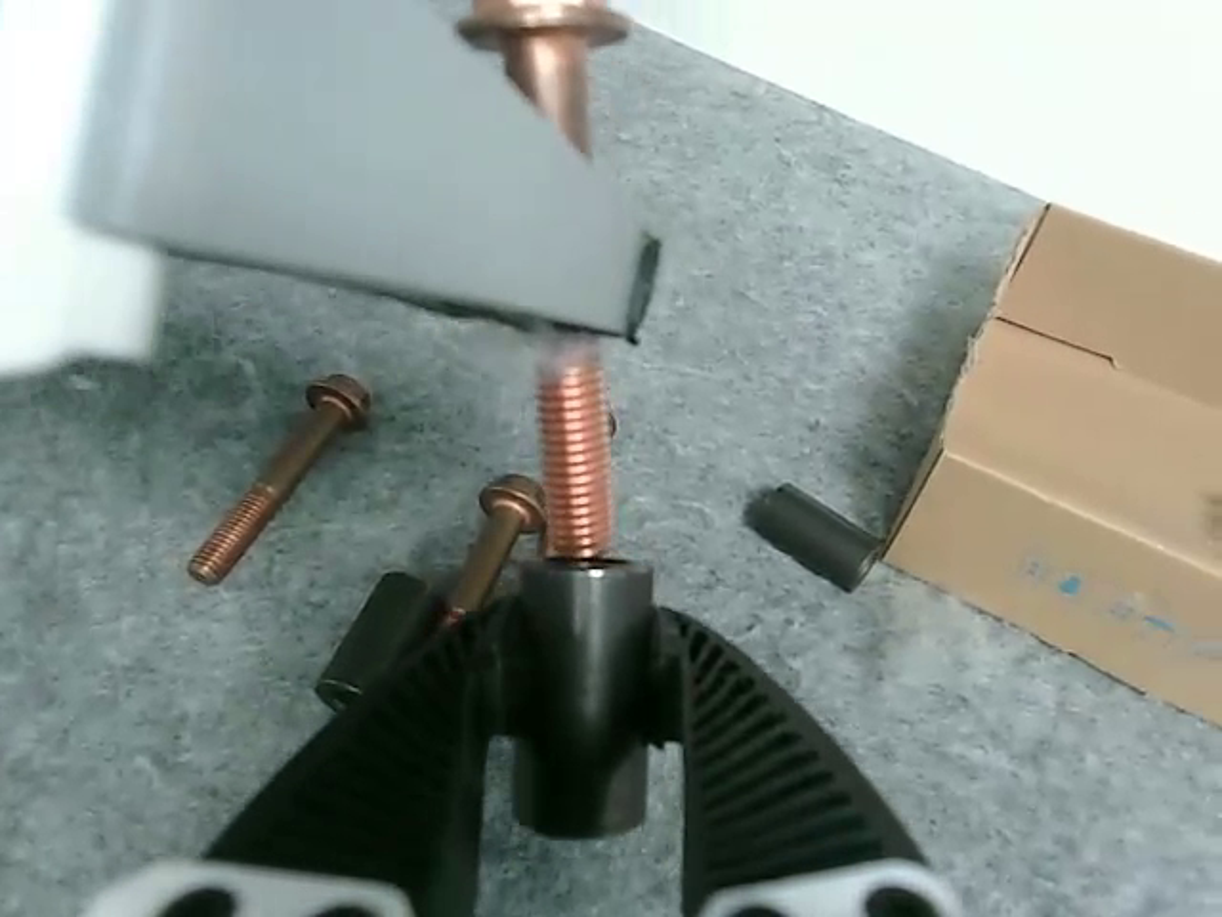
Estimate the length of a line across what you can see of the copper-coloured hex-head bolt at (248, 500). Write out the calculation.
Physical span ≈ 7.4 cm
Edge pixels: (187, 567), (358, 382)
Span in pixels = √((358 − 187)² + (567 − 382)²) = 252 px
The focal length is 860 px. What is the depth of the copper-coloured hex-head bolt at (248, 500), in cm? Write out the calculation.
Depth = focal length × physical span / span in pixels = 860 × 7.4 / 252 = 25.3 cm
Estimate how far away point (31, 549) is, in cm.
23.0
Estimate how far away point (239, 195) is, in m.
0.055
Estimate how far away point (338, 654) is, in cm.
20.8
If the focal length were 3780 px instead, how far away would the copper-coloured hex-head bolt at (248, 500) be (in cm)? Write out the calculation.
Depth = focal length × physical span / span in pixels = 3780 × 7.4 / 252 = 111.0 cm
